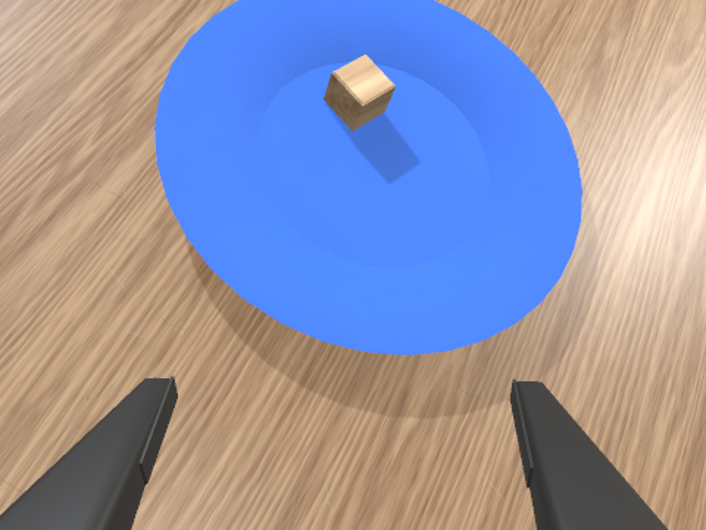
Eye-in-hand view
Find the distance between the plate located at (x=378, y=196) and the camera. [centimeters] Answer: 28.9 centimeters
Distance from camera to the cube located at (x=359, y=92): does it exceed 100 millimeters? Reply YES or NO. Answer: YES
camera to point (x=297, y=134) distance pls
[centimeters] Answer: 29.3 centimeters
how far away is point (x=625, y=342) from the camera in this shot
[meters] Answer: 0.292 meters
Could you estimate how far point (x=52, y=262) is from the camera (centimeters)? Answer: 25.2 centimeters
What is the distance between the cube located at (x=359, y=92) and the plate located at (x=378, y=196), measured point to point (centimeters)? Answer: 4.2 centimeters
